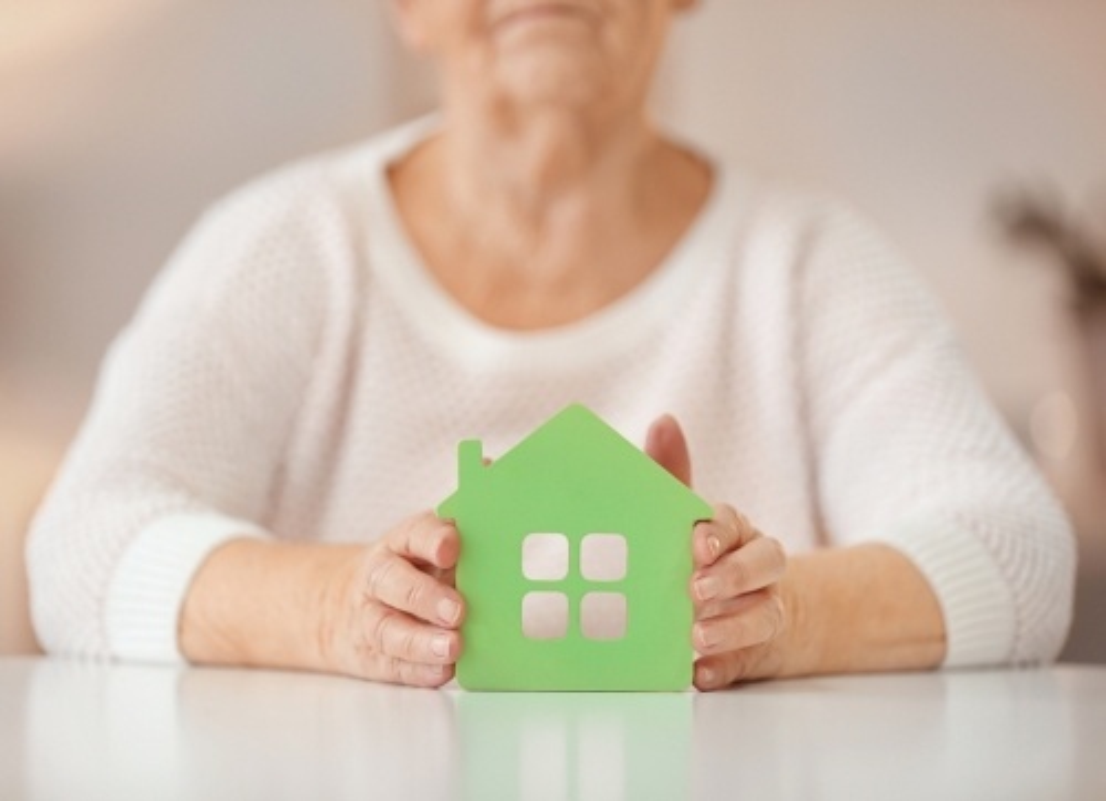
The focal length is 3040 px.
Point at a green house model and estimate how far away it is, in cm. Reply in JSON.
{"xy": [574, 563], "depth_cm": 157.0}
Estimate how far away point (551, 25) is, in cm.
201.1
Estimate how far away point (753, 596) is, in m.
1.61
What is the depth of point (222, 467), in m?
1.95
